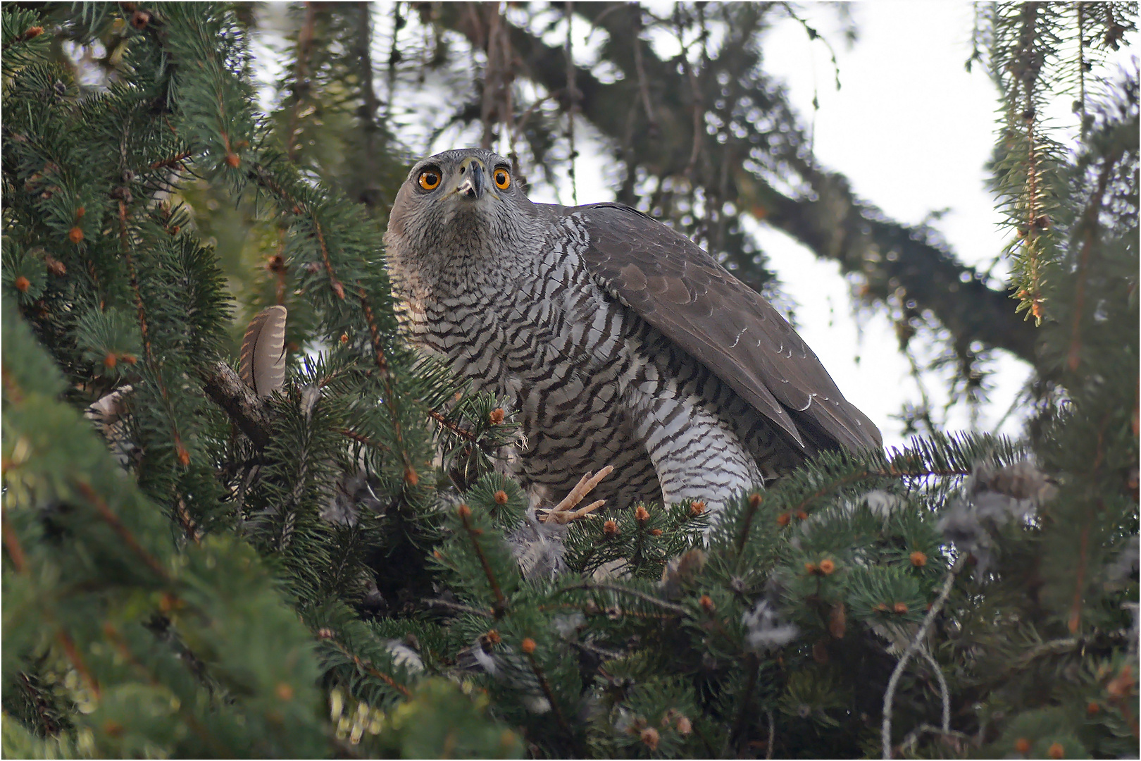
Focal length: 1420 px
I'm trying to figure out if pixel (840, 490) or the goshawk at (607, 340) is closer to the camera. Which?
pixel (840, 490)
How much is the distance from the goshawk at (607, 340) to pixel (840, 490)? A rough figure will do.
29 cm
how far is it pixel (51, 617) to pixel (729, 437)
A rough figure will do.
55 cm
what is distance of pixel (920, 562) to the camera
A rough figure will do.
63 cm
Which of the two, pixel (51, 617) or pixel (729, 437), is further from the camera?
pixel (729, 437)
